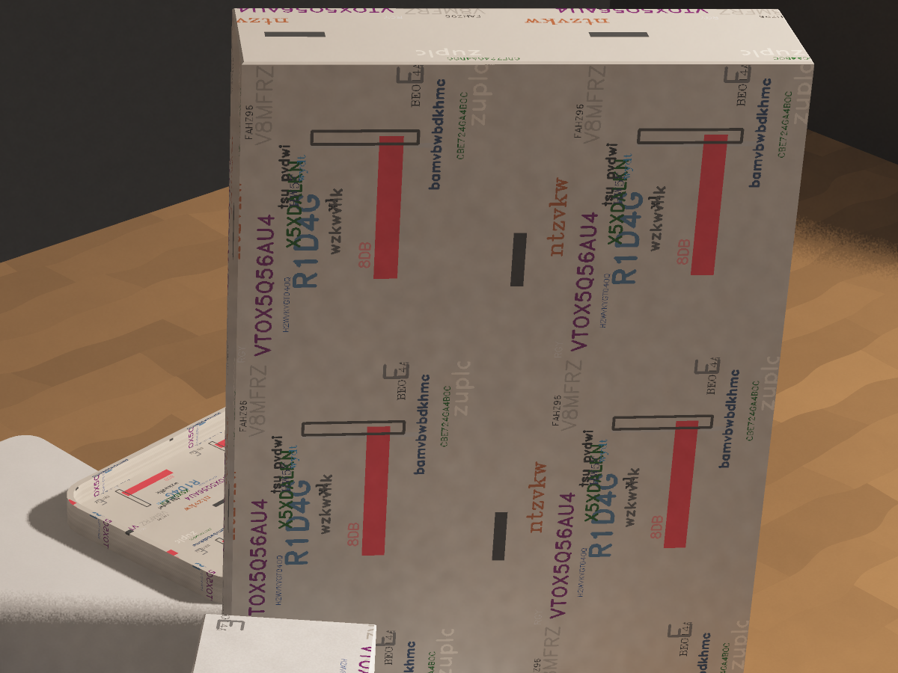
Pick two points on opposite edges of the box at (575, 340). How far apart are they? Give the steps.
True span ≈ 20.4 cm
Opposite edges: (227, 335), (781, 344)
Span in pixels = √((781 − 227)² + (344 − 335)²) = 554 px
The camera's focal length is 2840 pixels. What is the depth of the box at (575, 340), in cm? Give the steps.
Depth = focal length × true span / span in pixels = 2840 × 20.4 / 554 = 104.6 cm
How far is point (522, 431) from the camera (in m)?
1.05
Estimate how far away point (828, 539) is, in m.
1.24
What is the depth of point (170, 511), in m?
1.22
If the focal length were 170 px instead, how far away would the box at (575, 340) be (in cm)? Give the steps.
Depth = focal length × true span / span in pixels = 170 × 20.4 / 554 = 6.3 cm
